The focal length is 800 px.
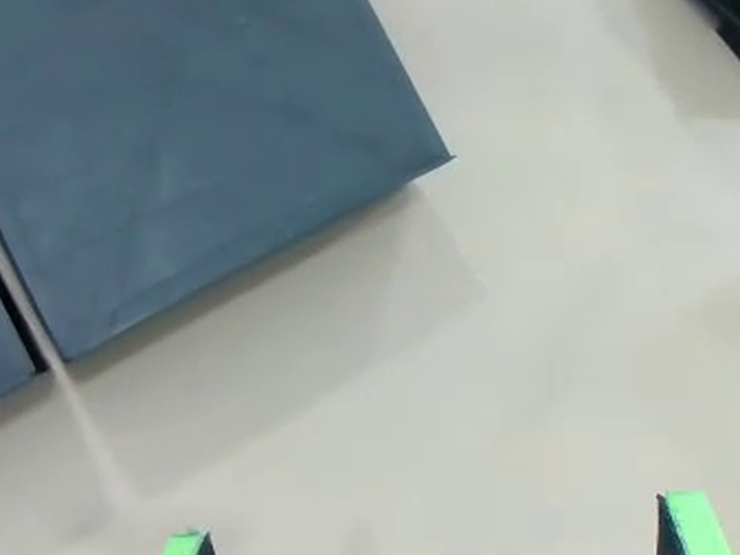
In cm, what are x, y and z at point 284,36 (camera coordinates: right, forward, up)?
(-4.3, 38.2, 12.0)

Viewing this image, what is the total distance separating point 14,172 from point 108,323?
0.08m

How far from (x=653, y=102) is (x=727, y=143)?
6.4 centimetres

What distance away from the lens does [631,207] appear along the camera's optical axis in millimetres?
487

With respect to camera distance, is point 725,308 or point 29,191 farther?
point 725,308

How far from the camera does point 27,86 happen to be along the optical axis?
1.117 ft

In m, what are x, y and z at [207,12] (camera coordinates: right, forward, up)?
(-0.080, 0.371, 0.130)

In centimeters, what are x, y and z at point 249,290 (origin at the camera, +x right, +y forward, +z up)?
(-6.4, 42.2, -0.7)

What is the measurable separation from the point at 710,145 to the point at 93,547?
464 mm

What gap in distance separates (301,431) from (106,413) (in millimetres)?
101

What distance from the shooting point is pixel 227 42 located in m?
0.37

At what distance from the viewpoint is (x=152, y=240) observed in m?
0.35

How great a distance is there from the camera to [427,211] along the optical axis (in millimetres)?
457

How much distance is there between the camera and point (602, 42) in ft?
1.74

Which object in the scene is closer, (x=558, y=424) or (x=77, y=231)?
(x=77, y=231)

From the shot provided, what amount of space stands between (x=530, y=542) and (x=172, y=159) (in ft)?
0.88

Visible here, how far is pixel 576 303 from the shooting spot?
45.7 cm

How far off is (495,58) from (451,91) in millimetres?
44

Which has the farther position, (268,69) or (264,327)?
(264,327)

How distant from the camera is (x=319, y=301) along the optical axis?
427mm

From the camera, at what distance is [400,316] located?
1.421ft

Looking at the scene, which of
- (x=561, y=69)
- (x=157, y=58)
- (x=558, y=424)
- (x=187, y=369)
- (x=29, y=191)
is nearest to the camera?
(x=29, y=191)

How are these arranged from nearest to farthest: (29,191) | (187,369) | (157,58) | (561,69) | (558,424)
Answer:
(29,191) < (157,58) < (187,369) < (558,424) < (561,69)
